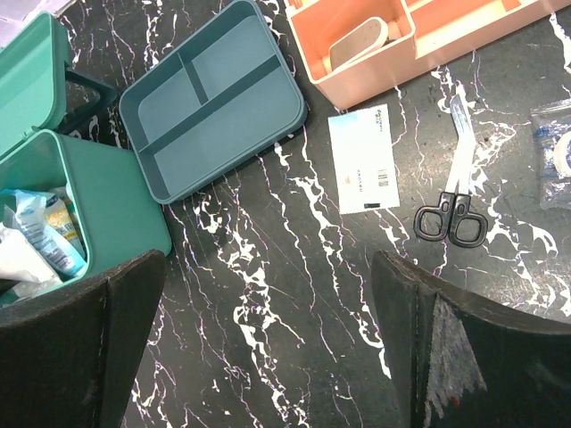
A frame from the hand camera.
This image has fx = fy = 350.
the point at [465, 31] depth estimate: 31 cm
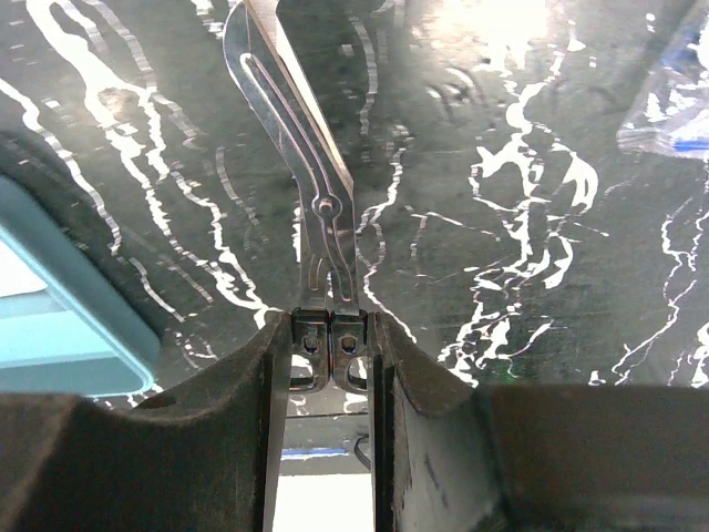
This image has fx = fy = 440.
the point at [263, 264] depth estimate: 23 cm
